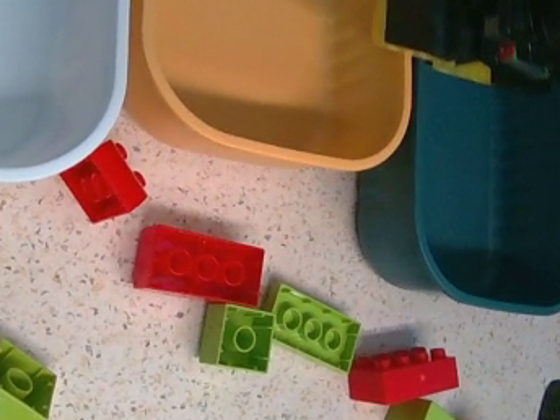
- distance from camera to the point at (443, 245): 46.0 cm
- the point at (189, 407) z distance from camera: 33.2 cm
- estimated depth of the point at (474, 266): 47.4 cm
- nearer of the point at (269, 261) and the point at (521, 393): The point at (269, 261)
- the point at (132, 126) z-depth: 33.1 cm
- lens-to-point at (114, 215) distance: 28.9 cm
